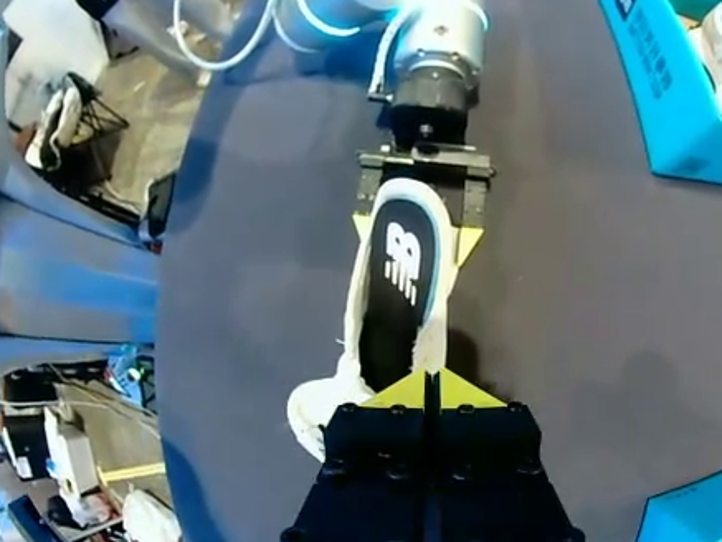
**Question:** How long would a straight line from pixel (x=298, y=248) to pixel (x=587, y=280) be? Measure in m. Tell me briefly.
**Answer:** The distance from pixel (x=298, y=248) to pixel (x=587, y=280) is 0.316 m.

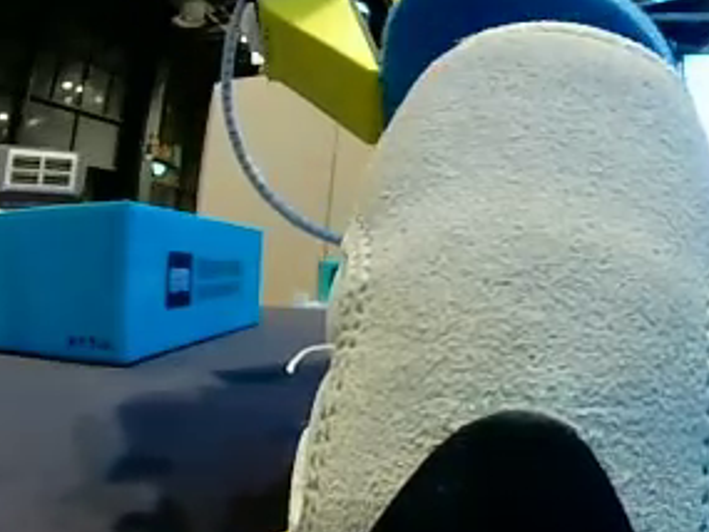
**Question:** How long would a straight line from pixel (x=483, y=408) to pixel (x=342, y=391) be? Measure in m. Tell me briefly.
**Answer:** The distance from pixel (x=483, y=408) to pixel (x=342, y=391) is 0.020 m.

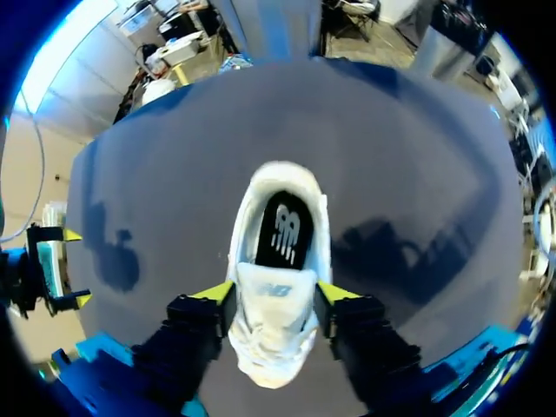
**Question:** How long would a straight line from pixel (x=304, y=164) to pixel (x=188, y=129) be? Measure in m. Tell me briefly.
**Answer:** The distance from pixel (x=304, y=164) to pixel (x=188, y=129) is 0.223 m.

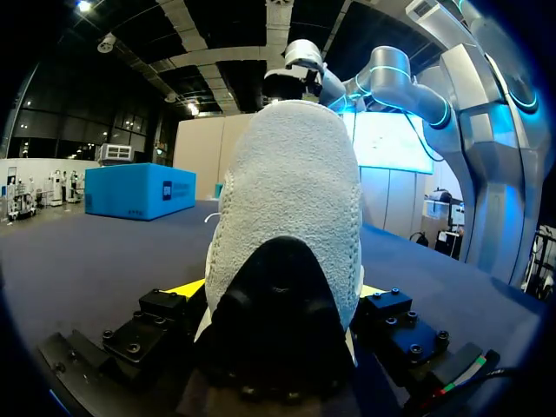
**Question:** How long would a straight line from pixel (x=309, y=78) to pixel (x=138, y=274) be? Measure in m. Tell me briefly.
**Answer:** The distance from pixel (x=309, y=78) to pixel (x=138, y=274) is 0.410 m.

